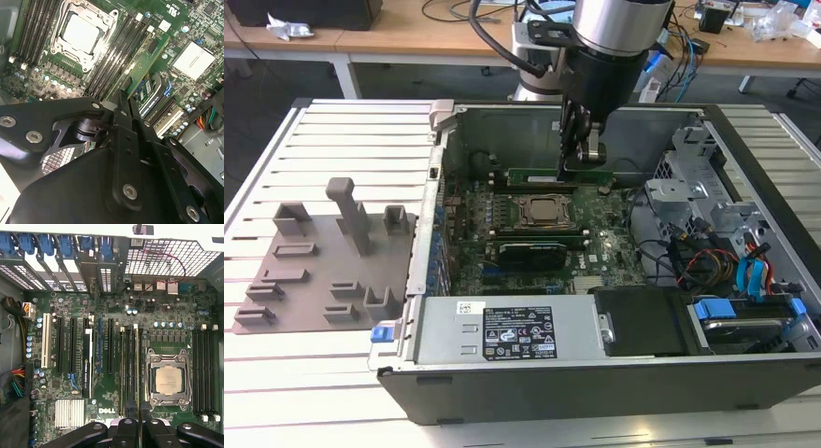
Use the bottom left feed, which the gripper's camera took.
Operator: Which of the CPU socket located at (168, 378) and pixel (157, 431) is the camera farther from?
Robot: CPU socket located at (168, 378)
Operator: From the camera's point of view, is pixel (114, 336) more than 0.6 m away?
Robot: no
